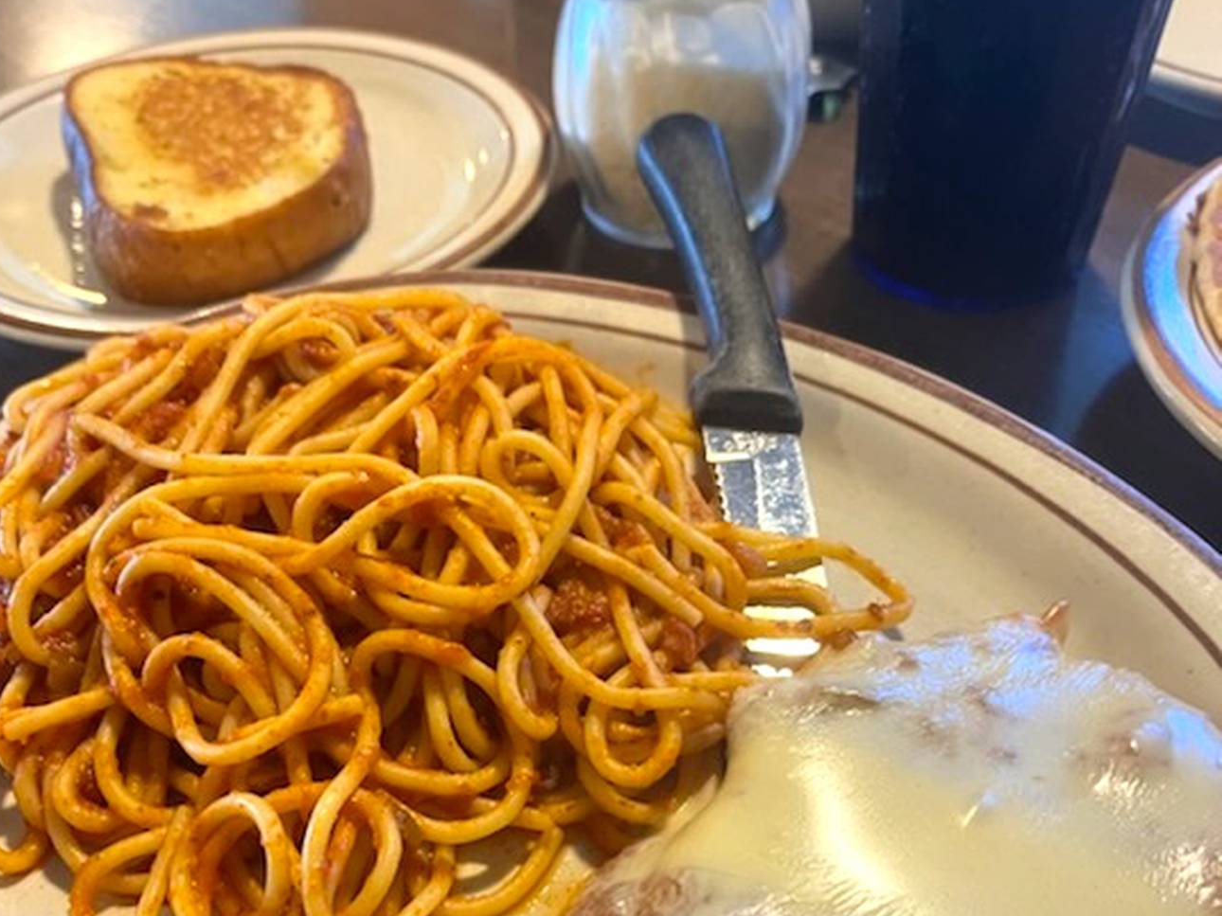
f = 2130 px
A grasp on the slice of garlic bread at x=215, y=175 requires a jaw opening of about 8.1 centimeters.
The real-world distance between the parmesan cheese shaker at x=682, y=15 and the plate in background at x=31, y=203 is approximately 19.3 centimeters.
